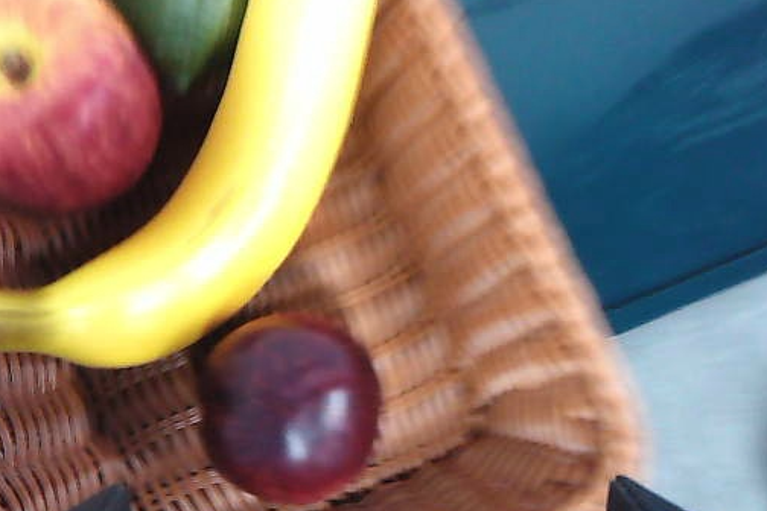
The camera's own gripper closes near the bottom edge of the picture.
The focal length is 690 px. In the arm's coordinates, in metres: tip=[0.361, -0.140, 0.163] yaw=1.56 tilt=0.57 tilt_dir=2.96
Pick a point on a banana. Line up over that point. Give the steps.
Banana: pixel (216, 196)
Where the gripper would land: (345, 490)
Error right in the image ≈ -0.041 m
Error up in the image ≈ 0.093 m
Image right, in the arm's axes = (cos(yaw), sin(yaw)) = (cos(1.56), sin(1.56)) = (0.011, 1.000)
Image up, in the arm's axes = (-sin(yaw), cos(yaw)) = (-1.000, 0.011)
Move = error right × image right + error up × image up = -0.041 × (0.011, 1.000) + 0.093 × (-1.000, 0.011) = (-0.093, -0.040) m
New position = tip + move = (0.361, -0.140) + (-0.093, -0.040) = (0.268, -0.180) m
Length of the move = √((-0.093)² + (-0.040)²) = 0.101 m
Lined up already (within 0.02 m)? 0.101 ≥ 0.02, so no
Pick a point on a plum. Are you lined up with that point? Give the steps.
Plum: pixel (288, 406)
Where the gripper would land: (345, 490)
Error right in the image ≈ -0.017 m
Error up in the image ≈ 0.024 m
Image right, in the arm's axes = (cos(yaw), sin(yaw)) = (cos(1.56), sin(1.56)) = (0.011, 1.000)
Image up, in the arm's axes = (-sin(yaw), cos(yaw)) = (-1.000, 0.011)
Move = error right × image right + error up × image up = -0.017 × (0.011, 1.000) + 0.024 × (-1.000, 0.011) = (-0.024, -0.017) m
New position = tip + move = (0.361, -0.140) + (-0.024, -0.017) = (0.337, -0.157) m
Length of the move = √((-0.024)² + (-0.017)²) = 0.029 m
Lined up (within 0.02 m)? 0.029 ≥ 0.02, so no
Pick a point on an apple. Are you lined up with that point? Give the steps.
Apple: pixel (31, 88)
Where the gripper would land: (345, 490)
Error right in the image ≈ -0.089 m
Error up in the image ≈ 0.111 m
Image right, in the arm's axes = (cos(yaw), sin(yaw)) = (cos(1.56), sin(1.56)) = (0.011, 1.000)
Image up, in the arm's axes = (-sin(yaw), cos(yaw)) = (-1.000, 0.011)
Move = error right × image right + error up × image up = -0.089 × (0.011, 1.000) + 0.111 × (-1.000, 0.011) = (-0.112, -0.088) m
New position = tip + move = (0.361, -0.140) + (-0.112, -0.088) = (0.249, -0.228) m
Length of the move = √((-0.112)² + (-0.088)²) = 0.142 m
Lined up (within 0.02 m)? 0.142 ≥ 0.02, so no
